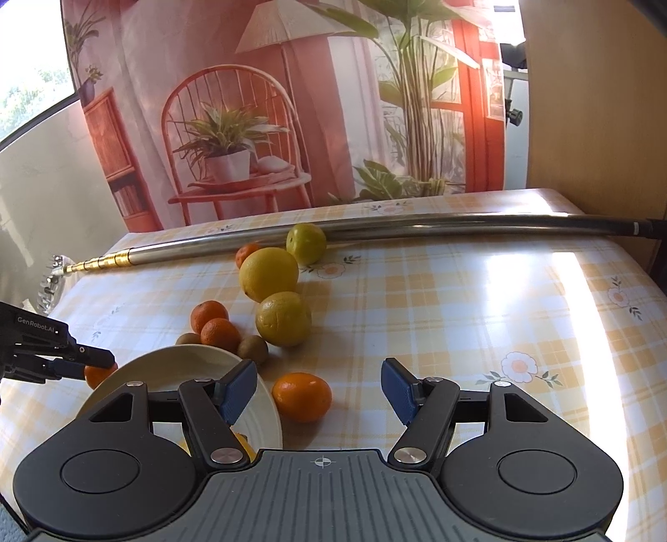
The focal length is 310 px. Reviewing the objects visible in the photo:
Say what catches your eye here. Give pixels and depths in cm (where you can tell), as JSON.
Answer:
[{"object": "window", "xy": [29, 79]}, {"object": "glossy tablecloth", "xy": [521, 267], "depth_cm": 28.2}, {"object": "plate", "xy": [183, 367], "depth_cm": 24.7}]

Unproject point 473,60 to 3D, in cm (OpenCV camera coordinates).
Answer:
(33.9, -50.6, 47.9)

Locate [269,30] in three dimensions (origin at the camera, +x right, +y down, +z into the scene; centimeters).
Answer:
(-11.2, -59.9, 52.4)

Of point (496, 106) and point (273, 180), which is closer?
point (496, 106)

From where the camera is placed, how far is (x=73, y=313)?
0.39 m

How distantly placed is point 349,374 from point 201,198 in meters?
0.81

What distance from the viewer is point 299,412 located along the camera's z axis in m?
0.19

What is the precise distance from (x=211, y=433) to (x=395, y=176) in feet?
2.46

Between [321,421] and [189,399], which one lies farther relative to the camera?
[321,421]

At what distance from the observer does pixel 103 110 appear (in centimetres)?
69.2

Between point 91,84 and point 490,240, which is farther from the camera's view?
point 91,84

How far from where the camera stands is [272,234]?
0.39 meters

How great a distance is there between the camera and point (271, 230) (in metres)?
0.39

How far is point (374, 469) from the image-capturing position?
0.05 meters

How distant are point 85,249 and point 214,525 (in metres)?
1.50

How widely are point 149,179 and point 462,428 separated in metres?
1.02

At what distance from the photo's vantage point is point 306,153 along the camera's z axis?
0.73 meters

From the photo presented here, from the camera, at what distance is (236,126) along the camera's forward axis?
70.6cm
